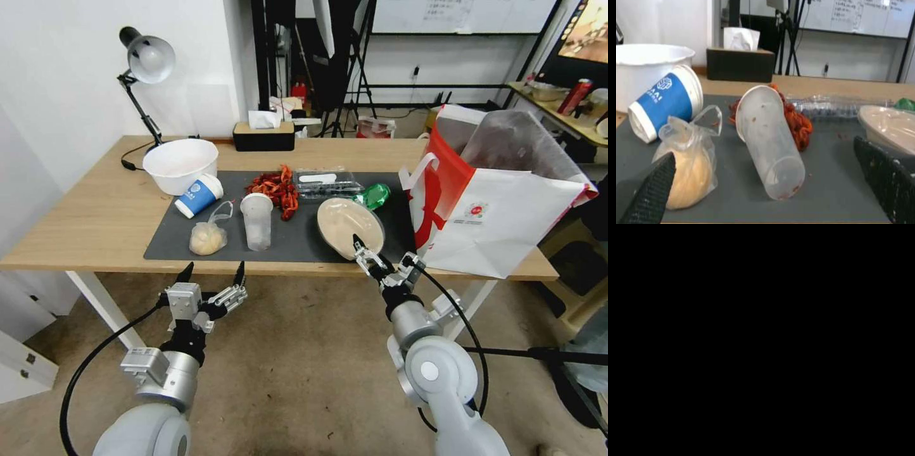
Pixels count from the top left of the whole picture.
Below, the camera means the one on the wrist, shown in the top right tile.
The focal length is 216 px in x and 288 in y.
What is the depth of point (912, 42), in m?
2.68
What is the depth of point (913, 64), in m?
2.72
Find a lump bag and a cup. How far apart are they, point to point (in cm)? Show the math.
Lump bag: at (685, 171), depth: about 25.8 cm
Cup: at (767, 148), depth: about 28.6 cm
Gap in the image plane: about 10.3 cm
Depth gap = 28.6 - 25.8 = 2.8 cm
Total distance = sqrt(gap in the image plane^2 + depth gap^2) = sqrt(10.3^2 + 2.8^2) = 10.7 cm
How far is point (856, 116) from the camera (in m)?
0.53
